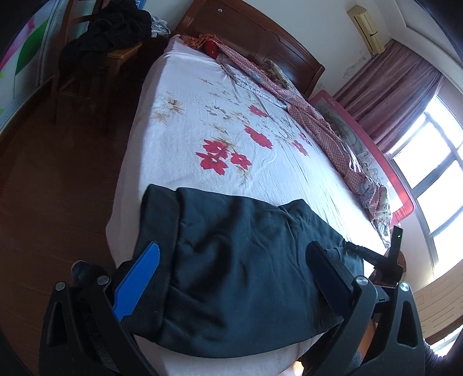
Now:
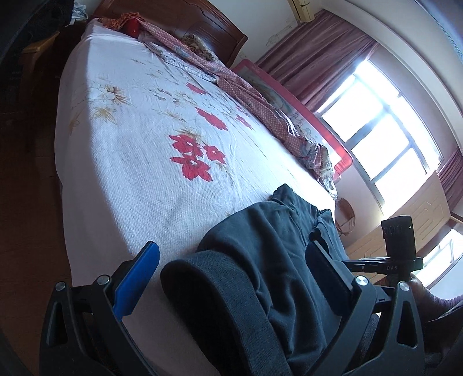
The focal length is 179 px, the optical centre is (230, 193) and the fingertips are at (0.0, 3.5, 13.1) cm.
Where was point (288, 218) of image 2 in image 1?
[283, 223]
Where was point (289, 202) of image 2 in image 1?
[297, 214]
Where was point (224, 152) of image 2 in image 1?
[253, 162]
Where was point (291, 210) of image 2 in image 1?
[292, 219]
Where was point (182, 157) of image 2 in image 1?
[206, 154]
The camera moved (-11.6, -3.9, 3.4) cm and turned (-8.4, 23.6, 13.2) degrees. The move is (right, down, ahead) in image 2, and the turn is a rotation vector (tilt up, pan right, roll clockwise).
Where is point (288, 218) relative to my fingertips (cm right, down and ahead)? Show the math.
Match in image 1: (283, 223)
Lens distortion: small
Without the rotation = (283, 223) rotated by (8.4, -23.6, -13.2) degrees = (210, 192)
Shift in x = 210 - 288 = -78 px
Pixels from centre = 210 - 230 = -20 px
Depth = (focal length * move right - pixels from centre * move ahead) / shift = (179 * (-11.6) - (-20) * 3.4) / (-78) = (-2076.4 - (-68)) / (-78) = -2008.4 / (-78) = 25.7 cm
Right of the camera ~ 8.7 cm
Down from the camera ~ 3.8 cm
Offset = (right, down, depth) - fingertips = (8.7, 3.8, 25.7) - (0.0, 3.5, 13.1) = (8.7, 0.3, 12.6) cm
If I closed now, would that point be between the fingertips? no
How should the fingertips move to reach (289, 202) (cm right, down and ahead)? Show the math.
Match in image 1: (297, 214)
Lens distortion: small
Without the rotation = (297, 214) rotated by (8.4, -23.6, -13.2) degrees = (221, 180)
Shift in x = 221 - 289 = -68 px
Pixels from centre = 221 - 230 = -9 px
Depth = (focal length * move right - pixels from centre * move ahead) / shift = (179 * (-11.6) - (-9) * 3.4) / (-68) = (-2076.4 - (-30.6)) / (-68) = -2045.8 / (-68) = 30.1 cm
Right of the camera ~ 10.3 cm
Down from the camera ~ 1.5 cm
Offset = (right, down, depth) - fingertips = (10.3, 1.5, 30.1) - (0.0, 3.5, 13.1) = (10.3, -2.0, 17.0) cm
If I closed now, would that point be between the fingertips? no
